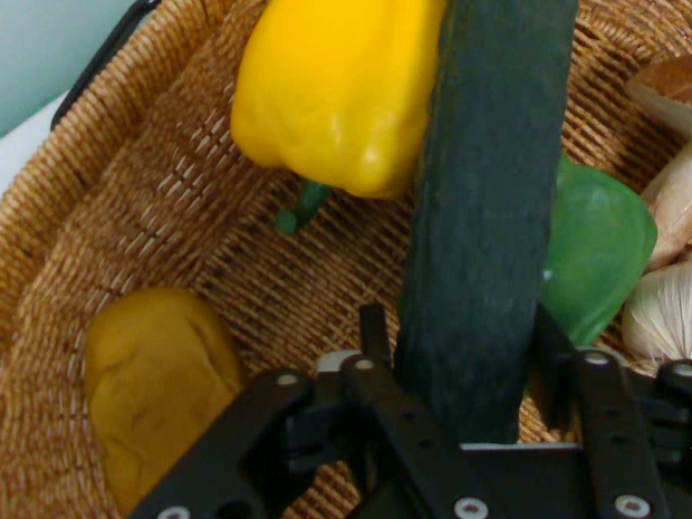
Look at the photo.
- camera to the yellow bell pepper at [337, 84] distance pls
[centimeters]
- 21.2 centimeters.
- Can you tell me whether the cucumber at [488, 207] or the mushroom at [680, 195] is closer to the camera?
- The cucumber.
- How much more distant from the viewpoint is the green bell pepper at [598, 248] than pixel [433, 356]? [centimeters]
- 4.7 centimeters.
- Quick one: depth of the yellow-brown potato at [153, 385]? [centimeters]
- 20.5 centimeters.
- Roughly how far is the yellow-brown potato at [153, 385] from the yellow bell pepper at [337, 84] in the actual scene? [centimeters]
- 10.9 centimeters.
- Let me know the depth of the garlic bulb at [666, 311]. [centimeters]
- 23.5 centimeters.
